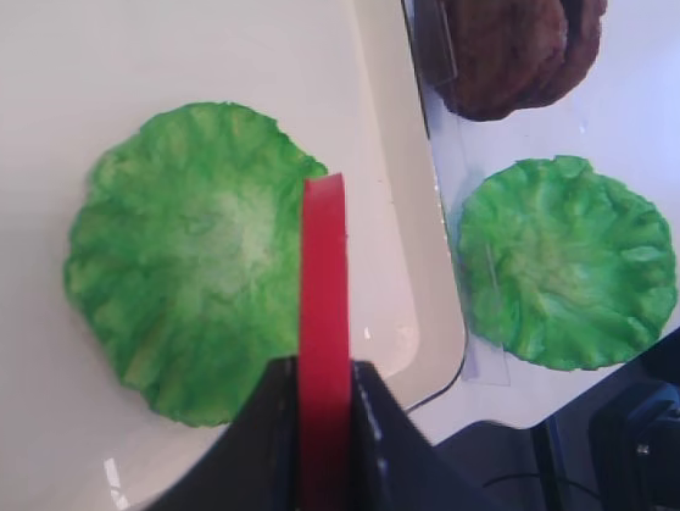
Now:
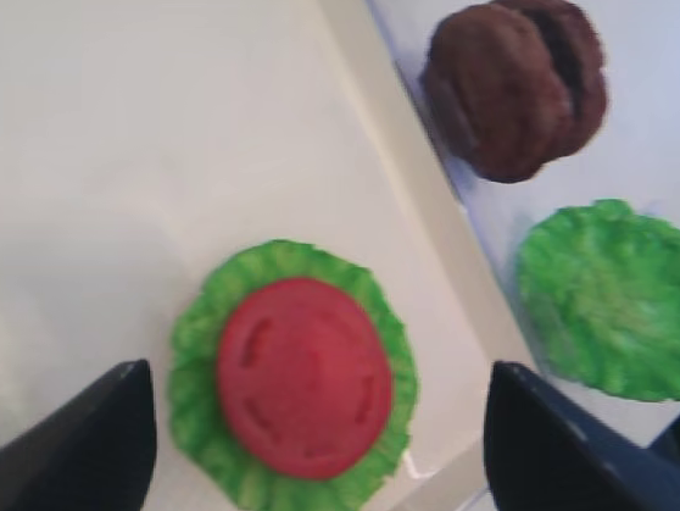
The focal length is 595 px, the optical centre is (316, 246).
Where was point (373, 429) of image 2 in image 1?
hidden
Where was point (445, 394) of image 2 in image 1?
[368, 322]
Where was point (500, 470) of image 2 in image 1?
on the gripper
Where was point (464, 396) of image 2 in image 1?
[386, 330]
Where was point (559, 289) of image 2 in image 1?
[498, 245]
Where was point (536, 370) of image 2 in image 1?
[462, 316]
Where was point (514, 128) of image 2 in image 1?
[502, 57]
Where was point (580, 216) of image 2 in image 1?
[538, 170]
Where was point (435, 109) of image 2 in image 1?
[420, 27]
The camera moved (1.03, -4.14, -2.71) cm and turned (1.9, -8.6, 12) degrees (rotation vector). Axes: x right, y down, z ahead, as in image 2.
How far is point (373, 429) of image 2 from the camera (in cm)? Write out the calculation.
Match in image 1: hidden, so can't triangulate
Estimated depth: about 23.3 cm
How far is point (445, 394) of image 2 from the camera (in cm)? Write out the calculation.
Match in image 1: (368, 322)
Lens distortion: small
Corrected for the turn = (368, 322) rotated by (-1.9, 8.6, -12) degrees = (477, 322)
Shift in y = 322 - 394 = -72 px
Pixels from centre = 322 - 246 = 76 px
Depth = (focal length * move down - pixels from centre * move ahead) / shift = (595 * (-4.14) - 76 * (-2.71)) / (-72) = (-2463.3 - (-205.96)) / (-72) = -2257.34 / (-72) = 31.4 cm
